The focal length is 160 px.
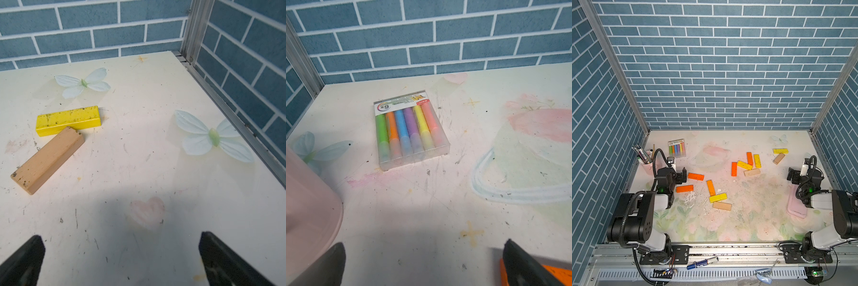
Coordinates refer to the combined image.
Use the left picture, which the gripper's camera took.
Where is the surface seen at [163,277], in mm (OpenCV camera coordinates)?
(16, 105, 137)

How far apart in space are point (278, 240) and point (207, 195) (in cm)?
6.7

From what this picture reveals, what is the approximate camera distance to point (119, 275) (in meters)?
0.132

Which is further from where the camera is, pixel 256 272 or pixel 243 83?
pixel 243 83

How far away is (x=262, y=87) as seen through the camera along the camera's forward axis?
290 mm

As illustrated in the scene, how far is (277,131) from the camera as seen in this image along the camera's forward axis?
278mm

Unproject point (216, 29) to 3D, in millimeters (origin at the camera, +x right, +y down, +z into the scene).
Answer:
(144, -214, 361)

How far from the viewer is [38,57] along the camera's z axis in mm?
343

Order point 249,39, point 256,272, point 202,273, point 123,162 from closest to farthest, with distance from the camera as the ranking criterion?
point 256,272 < point 202,273 < point 123,162 < point 249,39

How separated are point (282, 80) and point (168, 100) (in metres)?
0.154

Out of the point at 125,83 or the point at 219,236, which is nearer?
the point at 219,236

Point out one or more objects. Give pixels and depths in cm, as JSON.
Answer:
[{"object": "tan block", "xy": [48, 159], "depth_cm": 17.7}, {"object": "yellow block", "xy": [68, 120], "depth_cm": 22.1}]

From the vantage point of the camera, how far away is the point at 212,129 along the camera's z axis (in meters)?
0.256

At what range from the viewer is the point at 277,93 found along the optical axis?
27.1 cm

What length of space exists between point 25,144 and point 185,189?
0.711 feet

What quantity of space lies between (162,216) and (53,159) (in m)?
0.137

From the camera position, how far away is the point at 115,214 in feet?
0.533

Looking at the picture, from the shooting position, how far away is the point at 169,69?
1.186 feet
